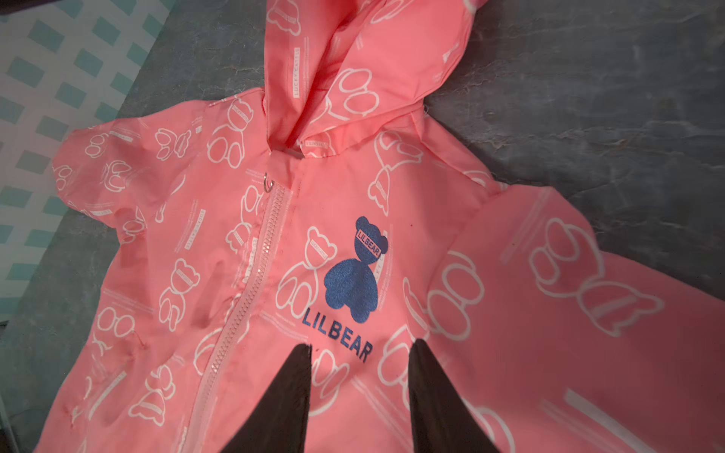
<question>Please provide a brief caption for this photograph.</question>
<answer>Pink hooded jacket with bear print laid flat</answer>
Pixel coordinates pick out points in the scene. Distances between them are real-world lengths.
<question>Kindly provide the distance between pixel (x=165, y=175) and pixel (x=449, y=287). Say it as you would aloud.</question>
<answer>three hundred thirty-four millimetres</answer>
<question>Would pixel (x=475, y=160) be more than 100 millimetres from the camera in this shot?</question>
<answer>yes</answer>
<question>I'm checking: the navy bear logo at pixel (x=353, y=275) further than 100 millimetres from the camera?</question>
<answer>yes</answer>
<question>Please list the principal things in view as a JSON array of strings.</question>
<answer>["pink hooded zip-up jacket", "dark grey surface", "white and pale green checked material", "black gripper fingers"]</answer>
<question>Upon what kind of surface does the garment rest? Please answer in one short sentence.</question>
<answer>The garment rests on a dark grey surface.</answer>
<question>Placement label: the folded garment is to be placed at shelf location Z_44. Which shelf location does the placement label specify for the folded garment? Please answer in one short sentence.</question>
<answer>The label specifies shelf location Z_44.</answer>
